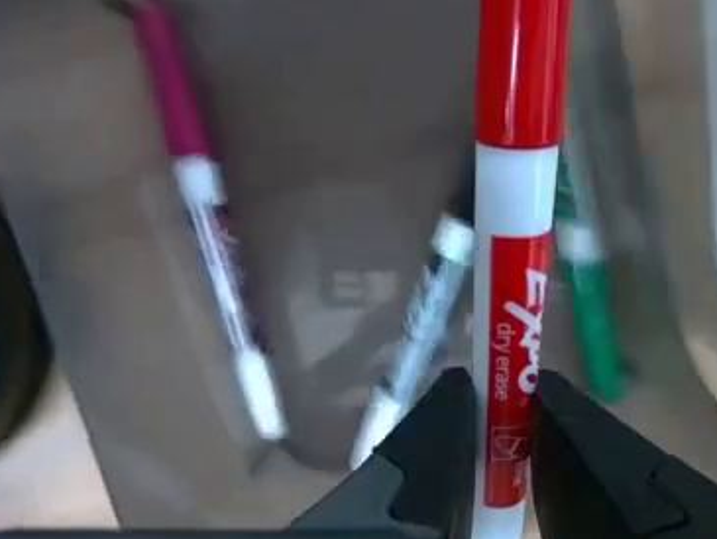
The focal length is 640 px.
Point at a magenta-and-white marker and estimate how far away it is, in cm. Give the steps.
Location: (197, 172)
Edge pixels: (148, 1), (273, 440)
Size in pixels = sqrt((273 - 148)**2 + (440 - 1)**2) = 456 px
Physical size ~ 14.2 cm
Depth = focal length * physical size / size in pixels = 640 * 14.2 / 456 = 19.9 cm
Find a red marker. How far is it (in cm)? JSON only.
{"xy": [515, 191], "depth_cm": 8.0}
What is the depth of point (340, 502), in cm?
6.2
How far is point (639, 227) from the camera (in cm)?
20.2
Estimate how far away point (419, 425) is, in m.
0.082
